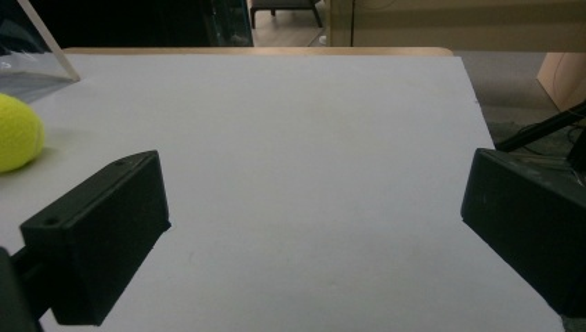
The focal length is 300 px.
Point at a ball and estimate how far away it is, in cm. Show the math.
Pixel: (17, 130)
Edge pixels: (22, 101), (22, 166)
Size in pixels = 166 − 101 = 65 px
Physical size ≈ 5.5 cm
Distance from the camera = focal length × physical size ÷ size in pixels = 300 × 5.5 ÷ 65 = 25.4 cm
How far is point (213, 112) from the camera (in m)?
0.309
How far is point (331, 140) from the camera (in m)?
0.245
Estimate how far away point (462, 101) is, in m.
0.271
